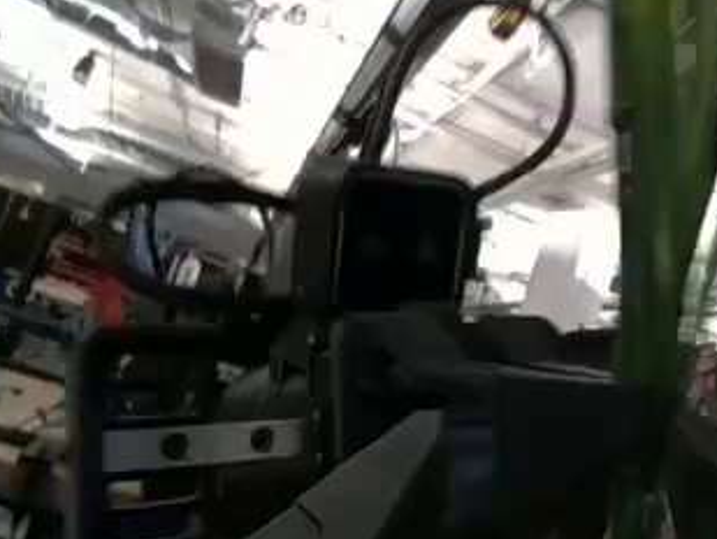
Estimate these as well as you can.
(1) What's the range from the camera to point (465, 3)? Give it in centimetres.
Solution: 241.6
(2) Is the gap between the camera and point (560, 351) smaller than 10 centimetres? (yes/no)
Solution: no
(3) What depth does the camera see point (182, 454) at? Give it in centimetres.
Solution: 18.0
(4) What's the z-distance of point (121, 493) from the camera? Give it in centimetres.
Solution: 17.5
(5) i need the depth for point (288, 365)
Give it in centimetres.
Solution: 23.1
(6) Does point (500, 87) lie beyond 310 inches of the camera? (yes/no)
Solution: no
